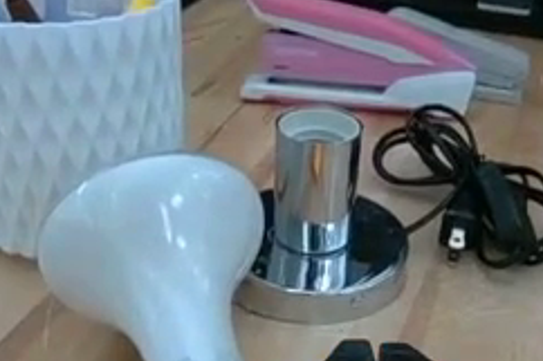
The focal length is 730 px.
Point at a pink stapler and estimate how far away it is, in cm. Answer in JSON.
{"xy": [348, 59], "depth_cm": 52.1}
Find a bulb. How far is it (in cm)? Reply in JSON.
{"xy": [149, 245], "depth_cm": 27.0}
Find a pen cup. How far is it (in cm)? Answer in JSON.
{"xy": [59, 93], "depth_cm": 31.2}
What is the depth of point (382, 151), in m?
0.46
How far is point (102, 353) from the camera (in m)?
0.32
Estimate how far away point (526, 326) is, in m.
0.34
